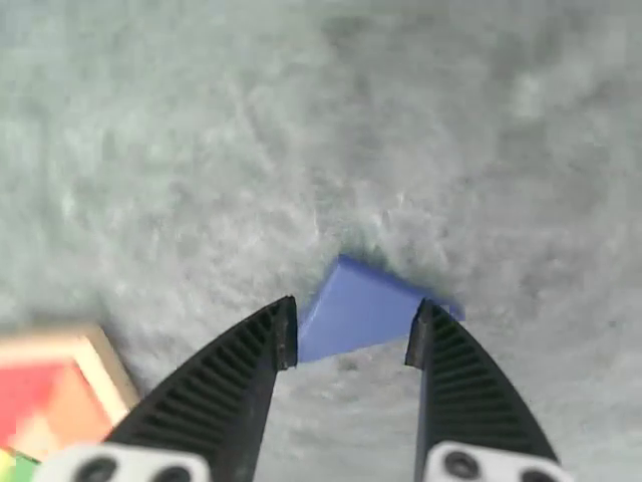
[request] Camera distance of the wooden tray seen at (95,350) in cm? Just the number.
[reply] 16.8
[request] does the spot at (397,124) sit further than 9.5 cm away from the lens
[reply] yes
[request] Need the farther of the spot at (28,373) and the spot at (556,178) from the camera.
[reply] spot at (28,373)
